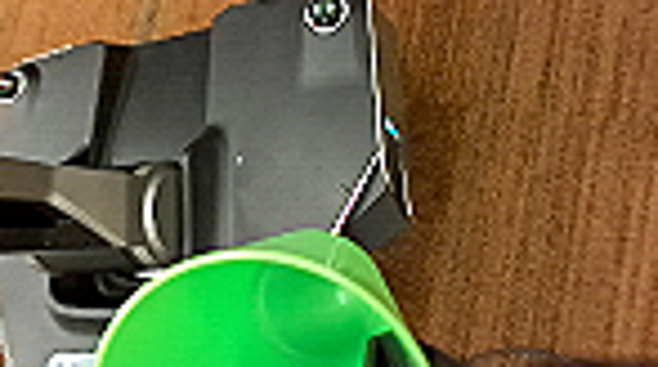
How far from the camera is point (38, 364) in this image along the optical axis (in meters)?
0.543

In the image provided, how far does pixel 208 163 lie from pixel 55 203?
0.169 metres

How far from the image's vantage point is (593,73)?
0.653m

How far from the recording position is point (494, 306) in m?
0.652

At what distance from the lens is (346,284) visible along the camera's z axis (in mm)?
152

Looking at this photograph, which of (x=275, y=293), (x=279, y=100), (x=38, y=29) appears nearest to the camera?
(x=275, y=293)

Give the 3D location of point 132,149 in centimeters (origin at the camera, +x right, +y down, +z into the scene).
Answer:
(-26.4, -4.5, 54.5)

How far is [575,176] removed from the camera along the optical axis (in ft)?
2.112

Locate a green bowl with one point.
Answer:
[261,315]

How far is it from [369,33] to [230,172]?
0.773ft

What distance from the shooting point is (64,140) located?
56.0 centimetres

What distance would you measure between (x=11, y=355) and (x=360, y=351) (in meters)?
0.592

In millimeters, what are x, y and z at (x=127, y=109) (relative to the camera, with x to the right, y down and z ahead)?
(-280, -103, 565)

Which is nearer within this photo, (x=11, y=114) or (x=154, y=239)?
(x=154, y=239)

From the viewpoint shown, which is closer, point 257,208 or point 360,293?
point 360,293

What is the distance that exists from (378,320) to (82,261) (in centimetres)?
42.7

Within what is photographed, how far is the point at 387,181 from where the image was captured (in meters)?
0.437

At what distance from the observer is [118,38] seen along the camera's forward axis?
97.5 centimetres
